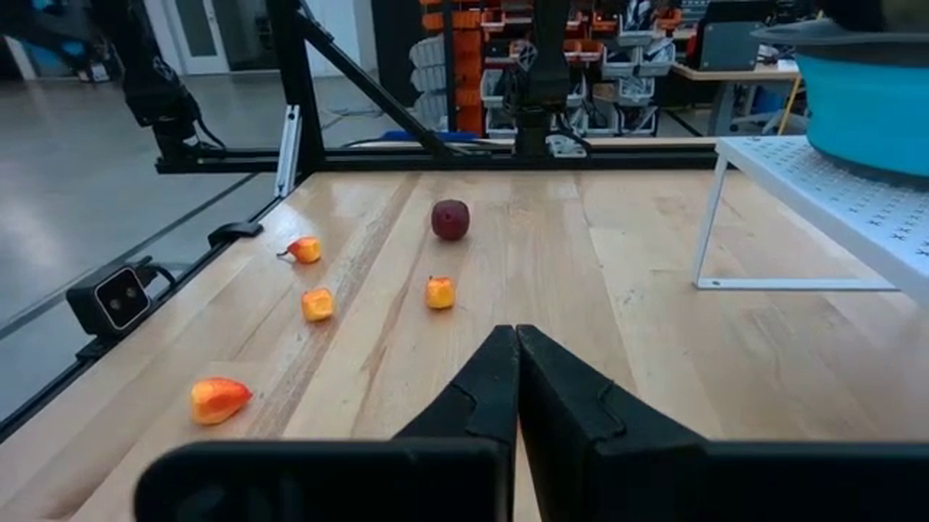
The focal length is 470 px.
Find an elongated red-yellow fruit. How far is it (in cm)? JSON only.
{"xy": [221, 393], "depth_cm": 31.0}
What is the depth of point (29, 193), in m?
3.25
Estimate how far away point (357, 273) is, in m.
0.48
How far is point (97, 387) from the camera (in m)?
0.35
